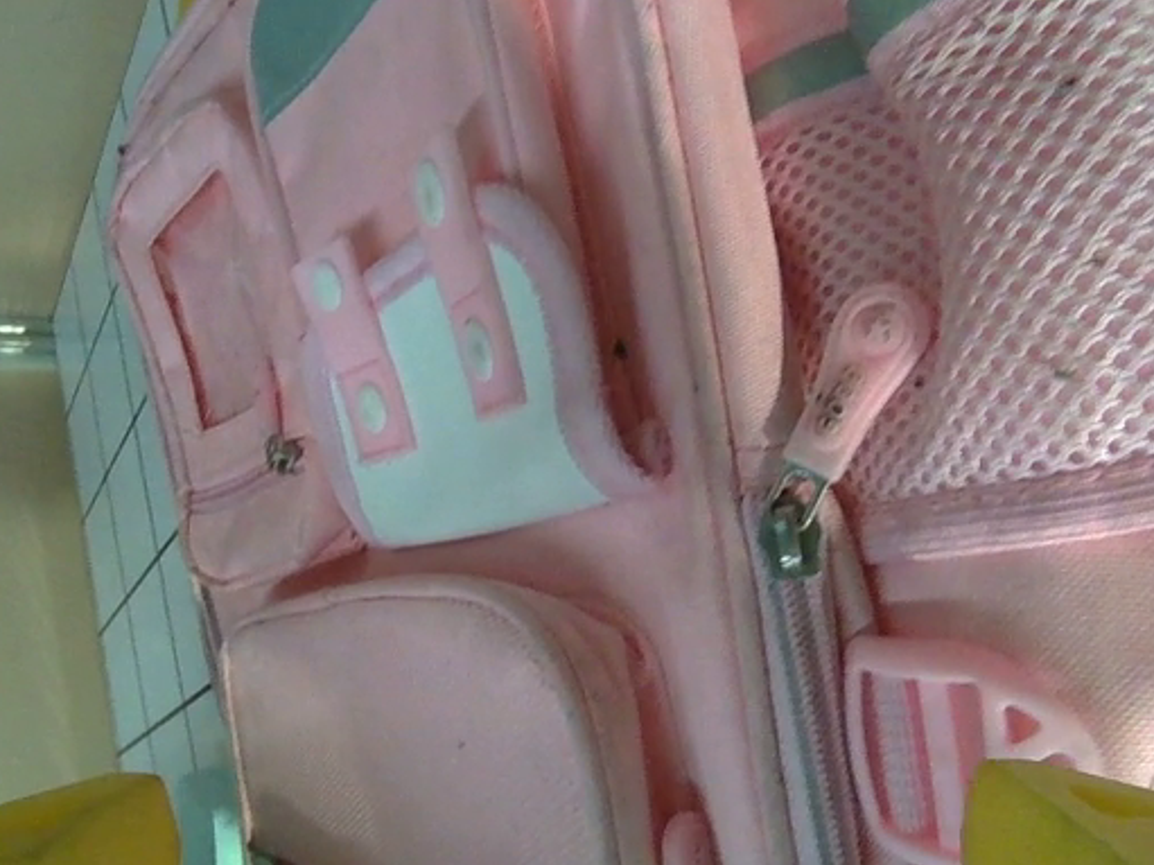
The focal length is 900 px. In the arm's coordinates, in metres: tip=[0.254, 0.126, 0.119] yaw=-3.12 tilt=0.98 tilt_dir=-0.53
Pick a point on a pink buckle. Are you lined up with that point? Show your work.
Pink buckle: pixel (940, 759)
Going straight down, the gripper lands at: (911, 704)
Error right in the picture ≈ 0.004 m
Error up in the picture ≈ -0.007 m
Picture right, in the arm's axes = (cos(yaw), sin(yaw)) = (cos(-3.12), sin(-3.12)) = (-1.000, -0.022)
Picture up, in the arm's axes = (-sin(yaw), cos(yaw)) = (0.022, -1.000)
Move = error right · picture right + error up · picture up = 0.004 · (-1.000, -0.022) + (-0.007) · (0.022, -1.000) = (-0.004, 0.007) m
New position = tip + move = (0.254, 0.126) + (-0.004, 0.007) = (0.250, 0.133) m
Distance to move = √((-0.004)² + 0.007²) = 0.008 m
Lined up (within 0.02 m)? 0.008 < 0.02, so yes
